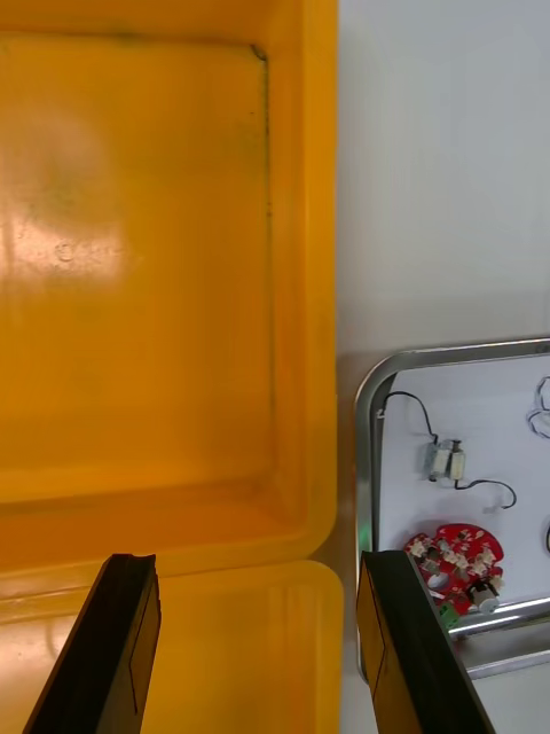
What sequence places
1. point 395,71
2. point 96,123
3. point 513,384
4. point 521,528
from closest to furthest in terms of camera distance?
1. point 96,123
2. point 395,71
3. point 513,384
4. point 521,528

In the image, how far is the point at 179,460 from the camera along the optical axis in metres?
0.30

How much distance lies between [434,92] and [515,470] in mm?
276

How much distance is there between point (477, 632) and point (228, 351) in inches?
12.03

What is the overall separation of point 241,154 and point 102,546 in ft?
0.78

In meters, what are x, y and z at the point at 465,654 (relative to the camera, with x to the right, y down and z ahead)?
(0.156, 0.230, 0.343)

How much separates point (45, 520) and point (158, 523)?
71mm

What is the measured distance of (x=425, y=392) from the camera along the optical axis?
0.32m

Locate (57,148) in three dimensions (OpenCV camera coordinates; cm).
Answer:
(-11.6, -11.7, 25.1)

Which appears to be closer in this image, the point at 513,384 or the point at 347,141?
the point at 347,141

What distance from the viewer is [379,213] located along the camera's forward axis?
0.29 m

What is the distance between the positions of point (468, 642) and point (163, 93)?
44.7 cm

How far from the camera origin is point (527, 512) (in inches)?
13.89

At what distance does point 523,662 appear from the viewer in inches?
13.50

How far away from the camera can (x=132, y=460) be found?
291 mm

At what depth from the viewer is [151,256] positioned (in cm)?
27.0

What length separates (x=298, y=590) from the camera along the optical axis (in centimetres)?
26.1

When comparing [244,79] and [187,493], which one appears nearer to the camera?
[244,79]

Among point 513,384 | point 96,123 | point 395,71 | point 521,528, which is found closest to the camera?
point 96,123

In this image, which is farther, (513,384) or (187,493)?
(513,384)

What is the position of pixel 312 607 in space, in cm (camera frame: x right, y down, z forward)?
(2.8, 14.7, 26.1)

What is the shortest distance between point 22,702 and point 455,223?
0.44 meters

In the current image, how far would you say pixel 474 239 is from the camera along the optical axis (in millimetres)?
306
